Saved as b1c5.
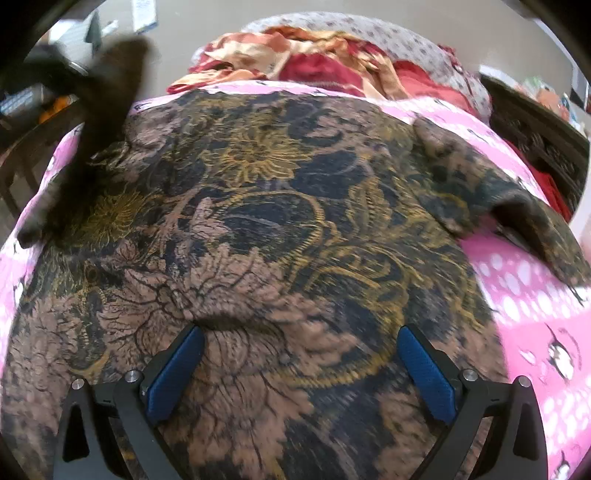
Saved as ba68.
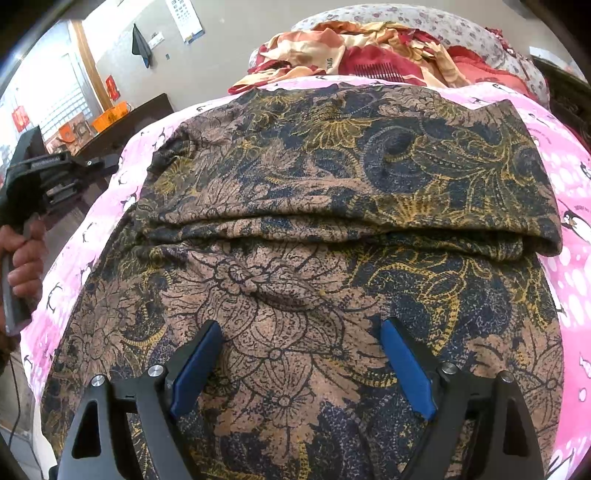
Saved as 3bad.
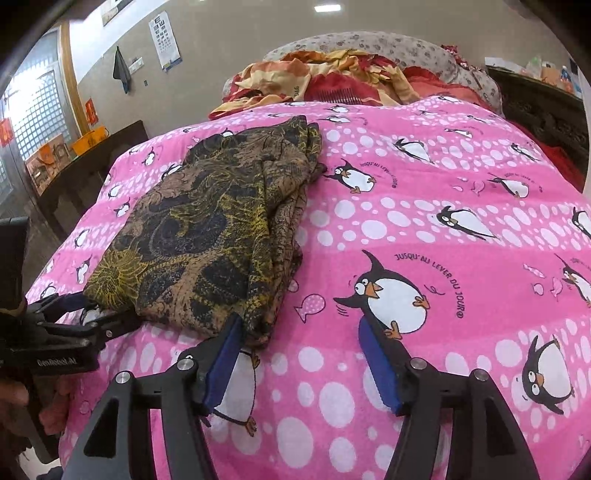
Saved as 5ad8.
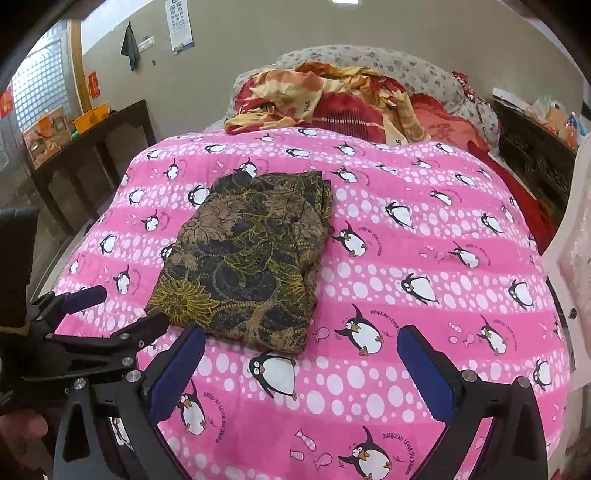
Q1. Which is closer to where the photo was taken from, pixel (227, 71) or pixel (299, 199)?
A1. pixel (299, 199)

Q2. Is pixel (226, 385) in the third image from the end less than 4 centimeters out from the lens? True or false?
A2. false

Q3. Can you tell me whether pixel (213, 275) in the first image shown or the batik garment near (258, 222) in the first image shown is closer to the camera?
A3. pixel (213, 275) in the first image shown

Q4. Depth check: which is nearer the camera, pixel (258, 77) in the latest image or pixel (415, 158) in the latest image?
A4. pixel (415, 158) in the latest image

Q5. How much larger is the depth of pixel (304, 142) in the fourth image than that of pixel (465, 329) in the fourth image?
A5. 25.9 centimeters

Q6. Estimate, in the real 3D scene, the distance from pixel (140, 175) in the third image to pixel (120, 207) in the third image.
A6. 8.7 centimeters

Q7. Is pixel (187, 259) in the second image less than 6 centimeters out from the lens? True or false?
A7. false

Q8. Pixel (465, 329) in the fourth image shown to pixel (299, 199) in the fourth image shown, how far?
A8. 30.2 centimeters

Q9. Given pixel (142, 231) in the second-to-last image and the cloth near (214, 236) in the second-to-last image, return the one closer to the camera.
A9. the cloth near (214, 236) in the second-to-last image

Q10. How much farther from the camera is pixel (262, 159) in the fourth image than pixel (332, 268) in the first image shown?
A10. 29.2 centimeters

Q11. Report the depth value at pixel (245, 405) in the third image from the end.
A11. 8.3 centimeters

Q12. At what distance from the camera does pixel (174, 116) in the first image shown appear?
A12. 22.4 centimeters

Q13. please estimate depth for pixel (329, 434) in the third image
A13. 7.7 centimeters

